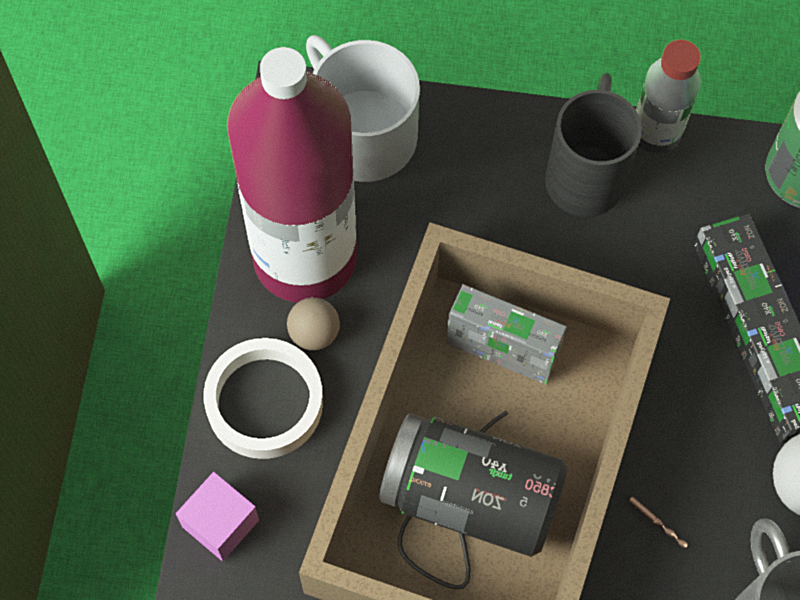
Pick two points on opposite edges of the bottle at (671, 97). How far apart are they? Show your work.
Actual size ≈ 4.4 cm
Edges: (643, 88), (693, 104)
Size in pixels = √((693 - 643)² + (104 - 88)²) = 52 px
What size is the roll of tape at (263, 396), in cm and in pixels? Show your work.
Actual size ≈ 9.7 cm
Edges: (249, 341), (278, 456)
Size in pixels = √((278 - 249)² + (456 - 341)²) = 119 px
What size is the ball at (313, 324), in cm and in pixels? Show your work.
Actual size ≈ 4.1 cm
Edges: (313, 298), (313, 349)
Size in pixels = 349 - 298 = 51 px
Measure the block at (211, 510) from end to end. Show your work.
Actual size ≈ 5.2 cm
Edges: (193, 494), (242, 537)
Size in pixels = √((242 - 193)² + (537 - 494)²) = 65 px
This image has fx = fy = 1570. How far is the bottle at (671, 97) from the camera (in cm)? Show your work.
Distance from the camera = focal length · actual size / size in pixels = 1570 · 4.4 / 52 = 132.8 cm
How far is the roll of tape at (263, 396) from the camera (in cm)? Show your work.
Distance from the camera = focal length · actual size / size in pixels = 1570 · 9.7 / 119 = 128.0 cm
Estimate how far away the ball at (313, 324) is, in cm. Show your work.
Distance from the camera = focal length · actual size / size in pixels = 1570 · 4.1 / 51 = 126.2 cm
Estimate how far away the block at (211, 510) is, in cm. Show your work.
Distance from the camera = focal length · actual size / size in pixels = 1570 · 5.2 / 65 = 125.6 cm
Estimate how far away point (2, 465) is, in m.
1.648
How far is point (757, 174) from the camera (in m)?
1.361
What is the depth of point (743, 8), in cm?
218.3
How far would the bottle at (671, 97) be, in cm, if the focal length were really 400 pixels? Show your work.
Distance from the camera = focal length · actual size / size in pixels = 400 · 4.4 / 52 = 33.8 cm
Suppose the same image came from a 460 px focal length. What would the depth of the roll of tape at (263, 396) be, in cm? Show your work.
Distance from the camera = focal length · actual size / size in pixels = 460 · 9.7 / 119 = 37.5 cm
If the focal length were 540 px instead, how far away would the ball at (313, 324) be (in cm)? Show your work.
Distance from the camera = focal length · actual size / size in pixels = 540 · 4.1 / 51 = 43.4 cm
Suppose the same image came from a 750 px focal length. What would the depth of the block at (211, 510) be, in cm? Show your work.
Distance from the camera = focal length · actual size / size in pixels = 750 · 5.2 / 65 = 60.0 cm
